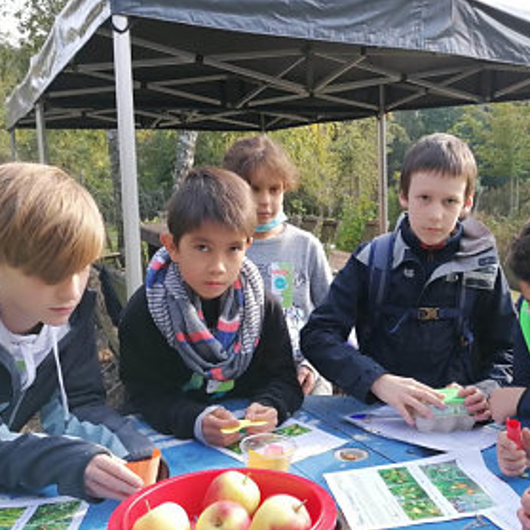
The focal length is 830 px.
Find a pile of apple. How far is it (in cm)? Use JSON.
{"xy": [223, 521], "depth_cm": 98.8}
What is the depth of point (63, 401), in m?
1.447
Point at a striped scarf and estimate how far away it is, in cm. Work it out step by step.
Pixel: (190, 320)
Edge pixels: (147, 274), (253, 354)
Span in pixels = √((253 − 147)² + (354 − 274)²) = 133 px
Physical span ≈ 25.4 cm
Distance = focal length × physical span ÷ span in pixels = 830 × 25.4 ÷ 133 = 158.5 cm
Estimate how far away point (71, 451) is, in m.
1.235
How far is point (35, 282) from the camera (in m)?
1.282
